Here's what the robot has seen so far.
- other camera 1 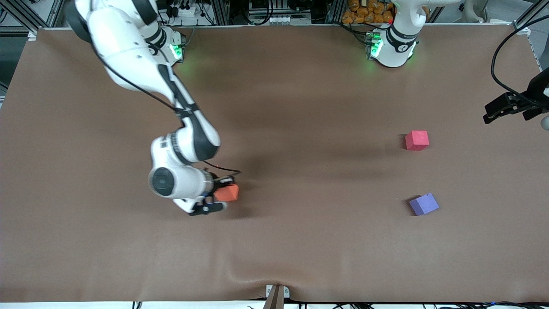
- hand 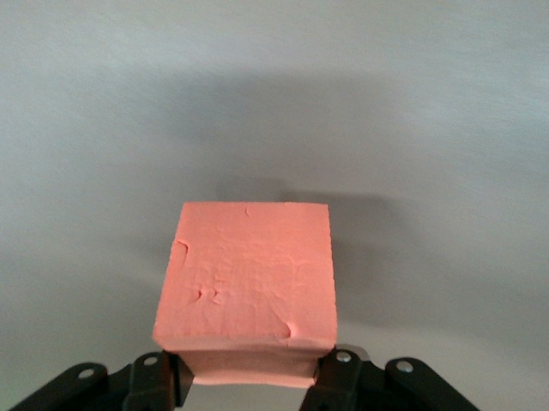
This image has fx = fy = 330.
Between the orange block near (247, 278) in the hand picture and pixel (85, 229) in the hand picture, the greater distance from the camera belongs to pixel (85, 229) in the hand picture.
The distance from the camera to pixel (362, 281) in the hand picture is 7.9 inches.
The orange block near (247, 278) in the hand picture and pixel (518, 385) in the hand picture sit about 7.4 inches from each other.
